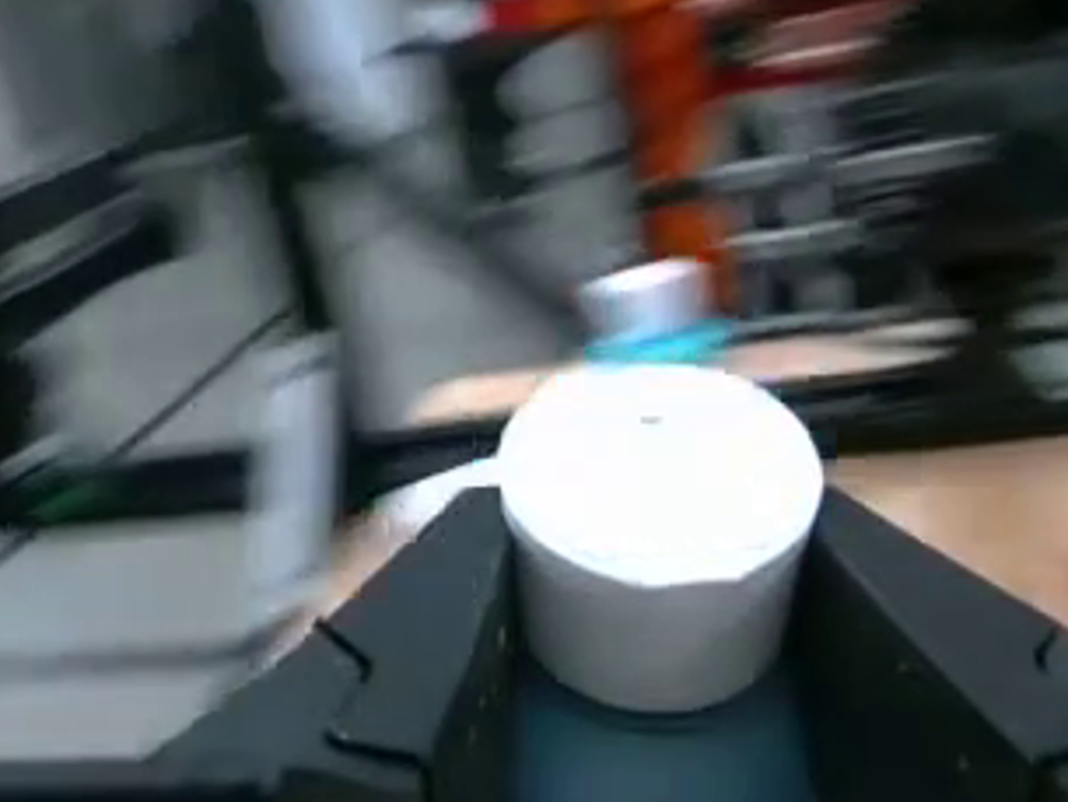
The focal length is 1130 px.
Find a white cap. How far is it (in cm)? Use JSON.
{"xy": [656, 457], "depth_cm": 9.7}
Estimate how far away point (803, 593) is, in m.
0.092
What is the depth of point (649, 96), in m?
2.542
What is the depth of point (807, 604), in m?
0.092
